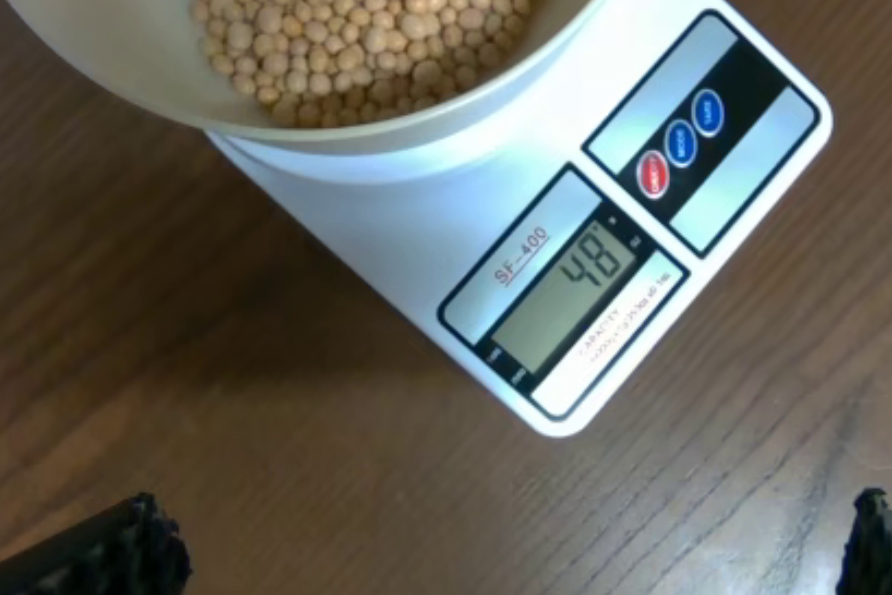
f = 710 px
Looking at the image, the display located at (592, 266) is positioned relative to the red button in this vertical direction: down.
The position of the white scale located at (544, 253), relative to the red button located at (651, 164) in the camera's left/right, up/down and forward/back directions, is 4 cm to the left, 3 cm down and 0 cm back.
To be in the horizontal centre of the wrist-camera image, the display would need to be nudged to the left.
